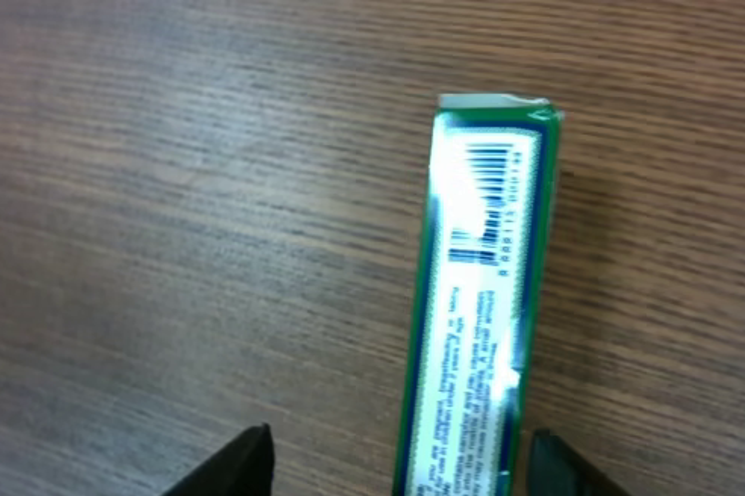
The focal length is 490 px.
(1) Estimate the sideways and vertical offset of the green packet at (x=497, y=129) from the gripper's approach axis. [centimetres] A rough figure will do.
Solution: 2 cm to the right; 6 cm up
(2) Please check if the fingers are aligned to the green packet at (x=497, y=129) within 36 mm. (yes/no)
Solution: No
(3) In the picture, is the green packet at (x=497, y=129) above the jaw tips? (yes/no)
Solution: Yes
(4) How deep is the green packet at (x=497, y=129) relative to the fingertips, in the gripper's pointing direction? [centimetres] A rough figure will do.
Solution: Approx. 2 cm
